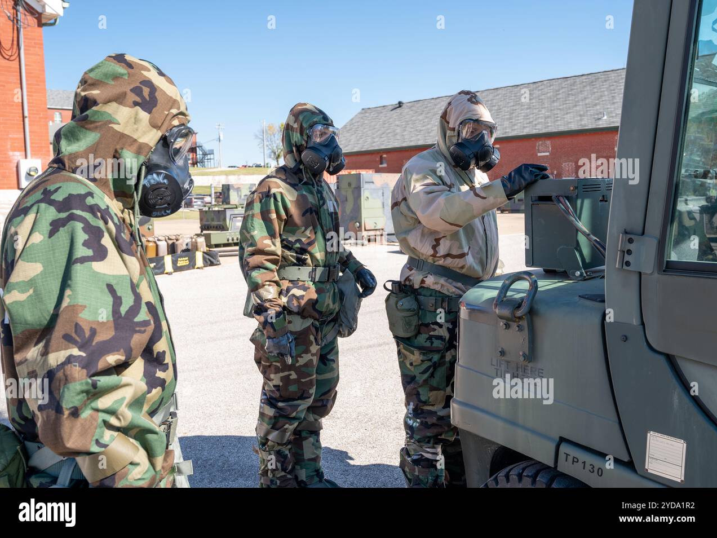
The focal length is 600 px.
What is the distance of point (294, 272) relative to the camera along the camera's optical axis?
3.37 metres

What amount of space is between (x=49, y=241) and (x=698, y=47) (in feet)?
5.59

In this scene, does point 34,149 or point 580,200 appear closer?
point 580,200

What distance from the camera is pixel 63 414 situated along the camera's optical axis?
144 cm

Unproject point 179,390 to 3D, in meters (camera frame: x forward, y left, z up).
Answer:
(5.35, 1.60, -1.09)

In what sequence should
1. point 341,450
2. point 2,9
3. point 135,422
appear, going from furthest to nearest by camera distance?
point 2,9 > point 341,450 > point 135,422

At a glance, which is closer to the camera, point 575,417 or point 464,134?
point 575,417

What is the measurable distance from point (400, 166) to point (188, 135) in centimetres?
3973

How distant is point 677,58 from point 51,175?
168 centimetres

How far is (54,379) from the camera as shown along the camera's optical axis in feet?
4.74

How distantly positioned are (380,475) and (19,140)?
14061 millimetres

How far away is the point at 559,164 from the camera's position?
114ft

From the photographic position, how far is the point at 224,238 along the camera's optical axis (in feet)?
51.5

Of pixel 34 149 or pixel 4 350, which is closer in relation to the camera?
pixel 4 350

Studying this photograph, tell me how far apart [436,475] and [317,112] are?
2156 mm

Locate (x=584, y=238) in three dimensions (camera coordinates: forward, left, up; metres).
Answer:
(2.14, -0.81, 0.11)

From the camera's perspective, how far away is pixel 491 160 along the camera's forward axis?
10.9ft

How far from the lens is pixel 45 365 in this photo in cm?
145

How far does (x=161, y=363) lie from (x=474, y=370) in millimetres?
1069

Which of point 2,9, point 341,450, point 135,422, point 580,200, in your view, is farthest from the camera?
point 2,9

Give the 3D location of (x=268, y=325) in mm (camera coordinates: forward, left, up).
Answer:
(3188, 479, -299)

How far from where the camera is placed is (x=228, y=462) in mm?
3974

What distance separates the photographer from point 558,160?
3450 cm
